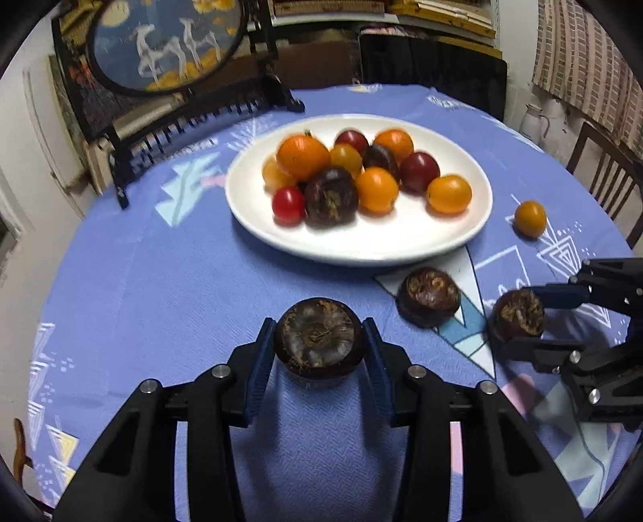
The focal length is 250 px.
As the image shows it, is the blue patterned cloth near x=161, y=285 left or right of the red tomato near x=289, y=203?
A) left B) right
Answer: A) left
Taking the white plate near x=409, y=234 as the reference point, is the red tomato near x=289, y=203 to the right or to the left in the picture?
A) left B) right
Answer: A) left
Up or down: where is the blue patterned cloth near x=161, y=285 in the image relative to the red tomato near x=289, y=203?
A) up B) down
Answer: B) down
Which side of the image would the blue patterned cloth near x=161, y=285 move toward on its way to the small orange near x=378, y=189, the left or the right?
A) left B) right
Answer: B) right
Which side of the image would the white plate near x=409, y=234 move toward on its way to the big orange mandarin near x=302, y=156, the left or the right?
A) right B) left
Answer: B) left
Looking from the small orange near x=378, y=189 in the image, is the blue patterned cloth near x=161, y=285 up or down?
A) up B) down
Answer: B) down
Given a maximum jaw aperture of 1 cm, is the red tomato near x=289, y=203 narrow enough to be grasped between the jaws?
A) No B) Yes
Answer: A) No
